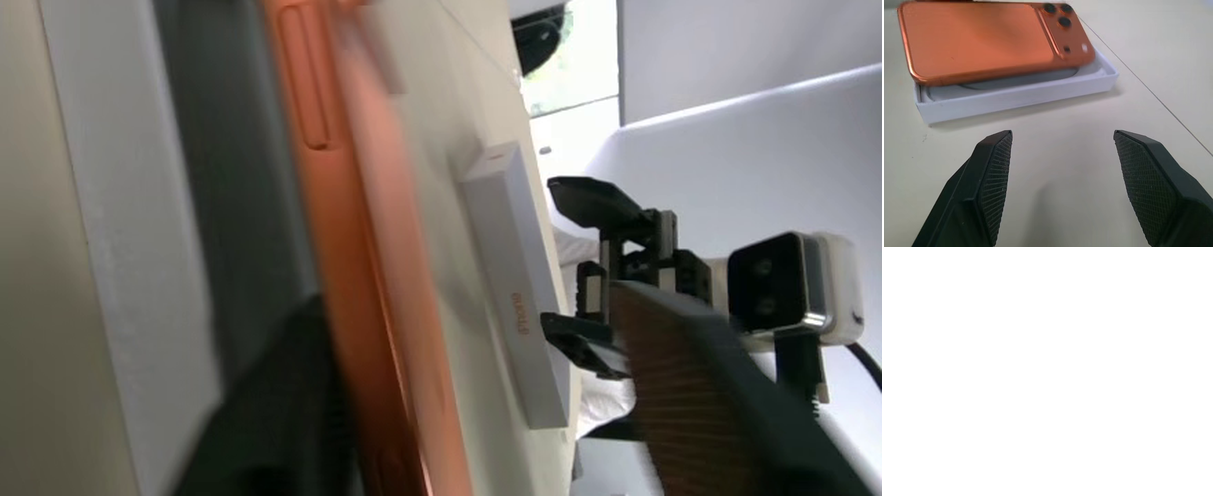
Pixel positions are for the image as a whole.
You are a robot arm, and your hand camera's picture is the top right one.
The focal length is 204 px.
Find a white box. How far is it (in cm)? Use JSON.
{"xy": [1018, 95], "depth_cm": 17.3}
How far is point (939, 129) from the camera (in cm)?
15.7
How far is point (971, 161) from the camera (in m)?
0.068
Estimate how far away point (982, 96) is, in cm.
15.7
